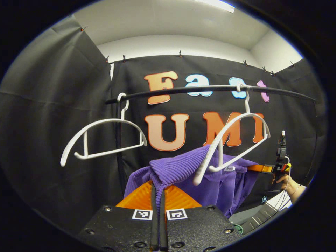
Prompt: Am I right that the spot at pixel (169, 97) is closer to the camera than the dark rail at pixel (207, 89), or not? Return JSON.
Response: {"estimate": false}

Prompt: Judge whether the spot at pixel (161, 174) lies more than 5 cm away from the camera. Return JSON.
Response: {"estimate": true}

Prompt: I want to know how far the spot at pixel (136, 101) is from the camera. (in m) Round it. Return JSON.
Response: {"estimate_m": 0.80}

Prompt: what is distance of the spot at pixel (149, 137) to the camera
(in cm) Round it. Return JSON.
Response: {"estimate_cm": 78}

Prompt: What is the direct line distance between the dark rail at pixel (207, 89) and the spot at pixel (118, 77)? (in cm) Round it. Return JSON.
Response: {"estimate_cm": 90}

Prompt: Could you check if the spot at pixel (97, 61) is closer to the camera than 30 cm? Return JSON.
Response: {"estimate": false}

